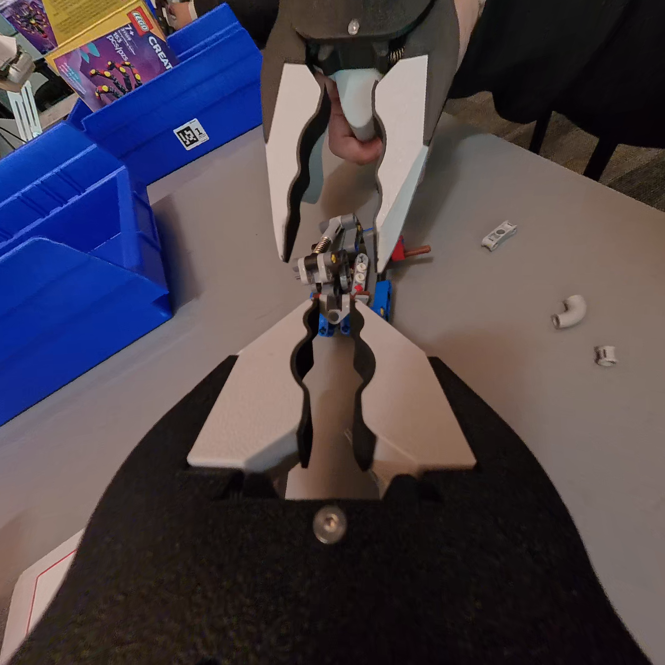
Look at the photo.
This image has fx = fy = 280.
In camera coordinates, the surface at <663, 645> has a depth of 0.09 m.
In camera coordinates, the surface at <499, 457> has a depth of 0.07 m.
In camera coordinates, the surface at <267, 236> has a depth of 0.26 m.
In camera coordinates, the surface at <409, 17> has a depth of 0.13 m.
